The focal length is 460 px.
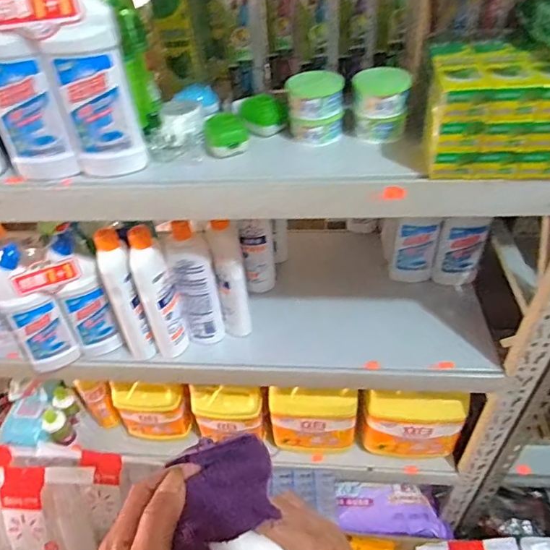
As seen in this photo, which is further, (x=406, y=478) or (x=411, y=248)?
(x=406, y=478)

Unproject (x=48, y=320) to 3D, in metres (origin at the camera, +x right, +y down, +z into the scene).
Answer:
(-0.376, 0.076, 0.759)

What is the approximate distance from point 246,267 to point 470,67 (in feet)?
1.648

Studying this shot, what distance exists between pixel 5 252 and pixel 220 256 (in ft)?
1.045

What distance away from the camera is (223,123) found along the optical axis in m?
0.593

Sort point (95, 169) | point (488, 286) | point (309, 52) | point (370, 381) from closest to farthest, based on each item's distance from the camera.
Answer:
point (95, 169)
point (309, 52)
point (370, 381)
point (488, 286)

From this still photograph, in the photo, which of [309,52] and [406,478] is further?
[406,478]

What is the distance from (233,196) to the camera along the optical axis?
23.07 inches

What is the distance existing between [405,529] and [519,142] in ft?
3.352

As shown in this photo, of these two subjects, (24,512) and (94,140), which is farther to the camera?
(24,512)

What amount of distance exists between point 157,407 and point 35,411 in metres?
0.355

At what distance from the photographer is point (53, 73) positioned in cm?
49.6

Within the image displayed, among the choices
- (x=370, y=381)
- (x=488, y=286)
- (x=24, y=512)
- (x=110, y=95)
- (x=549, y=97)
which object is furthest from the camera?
(x=488, y=286)

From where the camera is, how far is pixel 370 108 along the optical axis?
22.34 inches

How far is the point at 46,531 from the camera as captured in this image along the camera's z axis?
1.030 meters

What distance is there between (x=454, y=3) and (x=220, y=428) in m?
0.860

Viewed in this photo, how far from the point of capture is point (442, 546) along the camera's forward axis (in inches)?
44.15

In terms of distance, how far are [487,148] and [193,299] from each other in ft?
1.584

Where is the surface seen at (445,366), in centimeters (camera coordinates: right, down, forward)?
(28.1, 15.2, 77.5)

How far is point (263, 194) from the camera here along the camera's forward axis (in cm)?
58.4

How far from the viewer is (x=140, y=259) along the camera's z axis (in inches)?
26.97

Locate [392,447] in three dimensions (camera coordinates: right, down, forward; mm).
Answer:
(251, 370, 998)

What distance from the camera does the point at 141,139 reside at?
560 mm
